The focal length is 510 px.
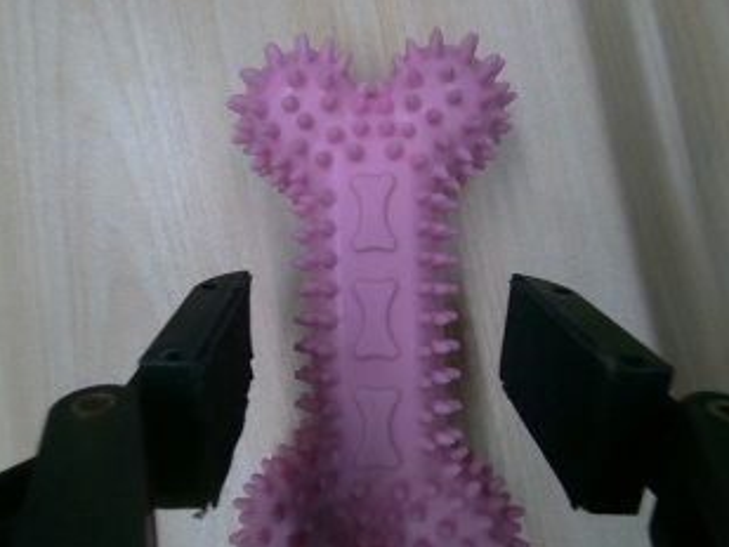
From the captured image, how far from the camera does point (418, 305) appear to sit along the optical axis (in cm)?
10.1

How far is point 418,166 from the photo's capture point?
10.2 centimetres

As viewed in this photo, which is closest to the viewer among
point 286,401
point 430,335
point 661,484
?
point 661,484

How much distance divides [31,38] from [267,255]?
8.8cm

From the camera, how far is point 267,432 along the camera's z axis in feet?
0.42

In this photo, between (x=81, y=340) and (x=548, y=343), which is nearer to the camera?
(x=548, y=343)

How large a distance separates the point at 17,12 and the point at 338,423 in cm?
13.8

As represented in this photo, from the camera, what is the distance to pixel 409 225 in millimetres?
102

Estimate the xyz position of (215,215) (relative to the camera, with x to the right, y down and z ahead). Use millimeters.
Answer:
(-38, -15, 130)

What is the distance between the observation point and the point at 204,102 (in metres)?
0.13

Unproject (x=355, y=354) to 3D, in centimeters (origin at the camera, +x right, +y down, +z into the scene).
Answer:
(-0.2, 1.6, 9.9)

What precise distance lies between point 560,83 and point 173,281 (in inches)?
4.32

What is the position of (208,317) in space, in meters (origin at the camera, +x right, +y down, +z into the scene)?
(-0.024, 0.007, 0.078)

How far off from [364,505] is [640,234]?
0.09 m

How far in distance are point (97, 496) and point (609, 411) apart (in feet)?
0.20

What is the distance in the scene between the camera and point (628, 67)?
131 millimetres

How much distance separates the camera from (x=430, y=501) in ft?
0.32

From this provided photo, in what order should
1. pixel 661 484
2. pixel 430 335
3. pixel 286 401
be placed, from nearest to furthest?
pixel 661 484
pixel 430 335
pixel 286 401

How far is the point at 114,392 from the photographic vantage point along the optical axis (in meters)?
0.07

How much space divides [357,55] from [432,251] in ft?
0.20

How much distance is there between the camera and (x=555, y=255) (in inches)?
5.09

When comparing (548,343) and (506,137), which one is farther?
(506,137)

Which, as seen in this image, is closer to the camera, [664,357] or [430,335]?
[430,335]
